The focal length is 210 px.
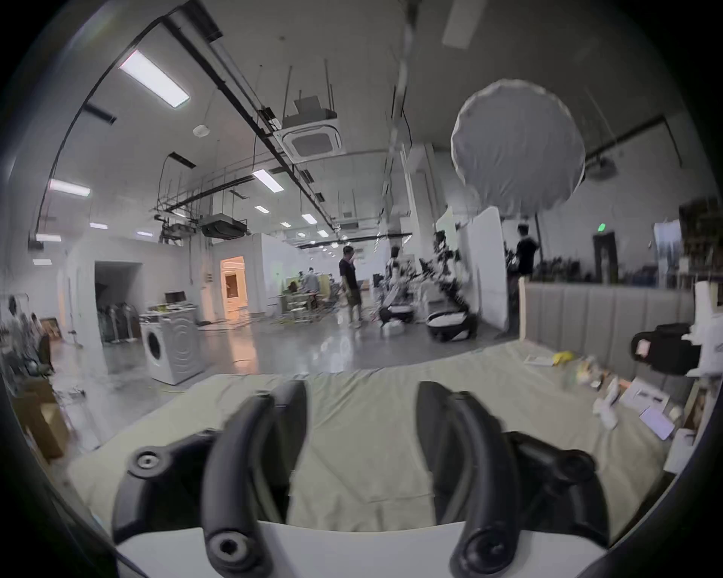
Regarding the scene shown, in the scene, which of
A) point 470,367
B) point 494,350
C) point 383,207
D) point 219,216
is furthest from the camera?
point 383,207

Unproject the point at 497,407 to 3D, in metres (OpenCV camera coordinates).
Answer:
(0.461, 0.402, 0.564)

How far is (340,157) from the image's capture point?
6.27 m

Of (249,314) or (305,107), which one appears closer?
(305,107)

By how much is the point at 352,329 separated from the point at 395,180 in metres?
5.63

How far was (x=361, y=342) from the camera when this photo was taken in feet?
11.23

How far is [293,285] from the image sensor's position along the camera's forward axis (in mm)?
6166

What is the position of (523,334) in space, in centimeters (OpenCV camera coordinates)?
(101.7, 28.2, 107.8)

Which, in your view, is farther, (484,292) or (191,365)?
(484,292)

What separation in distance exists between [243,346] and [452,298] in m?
3.75

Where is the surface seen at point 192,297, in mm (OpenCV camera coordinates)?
(-5846, 261, 5905)

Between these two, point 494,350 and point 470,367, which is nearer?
point 470,367

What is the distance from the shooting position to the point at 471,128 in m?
0.87

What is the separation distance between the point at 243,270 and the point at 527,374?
8.03m

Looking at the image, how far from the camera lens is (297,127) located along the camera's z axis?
8.102 ft

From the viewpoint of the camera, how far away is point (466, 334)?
2630 millimetres

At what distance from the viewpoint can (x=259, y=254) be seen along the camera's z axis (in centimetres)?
671.2

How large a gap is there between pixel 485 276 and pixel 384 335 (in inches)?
77.10

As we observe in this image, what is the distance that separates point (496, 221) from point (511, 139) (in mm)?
1940

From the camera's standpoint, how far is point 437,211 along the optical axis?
5.82 m

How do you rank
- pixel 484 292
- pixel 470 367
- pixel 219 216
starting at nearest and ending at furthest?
pixel 470 367 < pixel 484 292 < pixel 219 216

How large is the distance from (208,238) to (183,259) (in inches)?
47.77

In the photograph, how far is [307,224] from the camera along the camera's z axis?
788.1 cm
